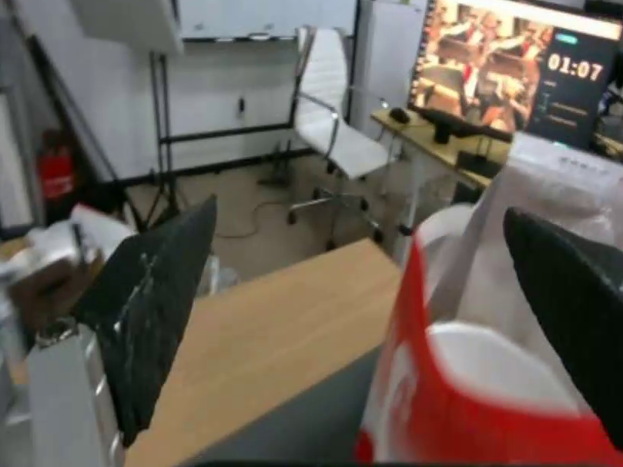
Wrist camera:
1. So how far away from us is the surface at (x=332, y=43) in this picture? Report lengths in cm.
258 cm
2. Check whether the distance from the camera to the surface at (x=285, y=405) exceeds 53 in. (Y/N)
N
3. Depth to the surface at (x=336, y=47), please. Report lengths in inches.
103 in
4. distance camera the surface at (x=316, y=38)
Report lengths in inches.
97 in
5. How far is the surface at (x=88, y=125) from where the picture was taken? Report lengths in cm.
245 cm
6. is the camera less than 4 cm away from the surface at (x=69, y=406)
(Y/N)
N
